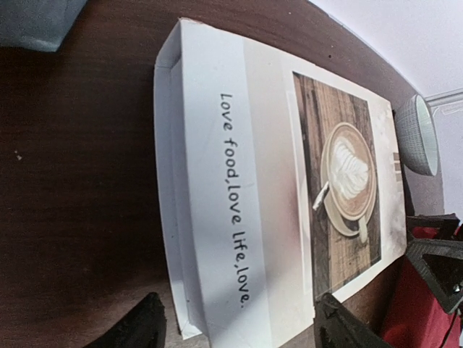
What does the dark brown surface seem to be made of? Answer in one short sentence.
It seems to be made of wood.
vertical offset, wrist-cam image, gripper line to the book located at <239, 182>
Up 4.7 cm.
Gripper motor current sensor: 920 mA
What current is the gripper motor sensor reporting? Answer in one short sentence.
The gripper motor sensor is reporting 920 mA.
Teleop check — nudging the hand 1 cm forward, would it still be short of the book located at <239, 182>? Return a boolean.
True
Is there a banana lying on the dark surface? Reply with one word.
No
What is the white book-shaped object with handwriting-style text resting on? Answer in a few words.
On the dark brown surface
